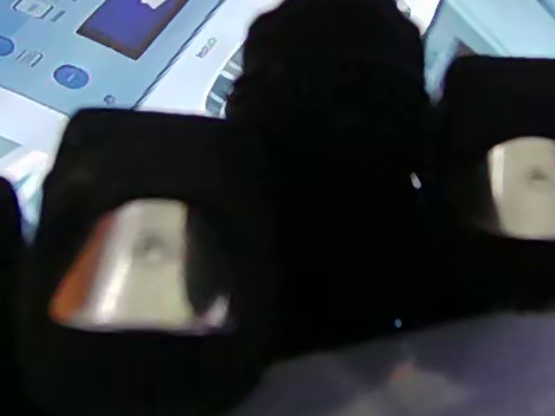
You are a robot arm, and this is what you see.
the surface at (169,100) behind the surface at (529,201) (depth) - 686 millimeters
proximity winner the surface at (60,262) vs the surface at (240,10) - the surface at (60,262)
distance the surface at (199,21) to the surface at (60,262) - 774 millimeters
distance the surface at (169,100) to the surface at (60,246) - 709 millimeters
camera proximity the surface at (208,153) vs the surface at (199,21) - the surface at (208,153)
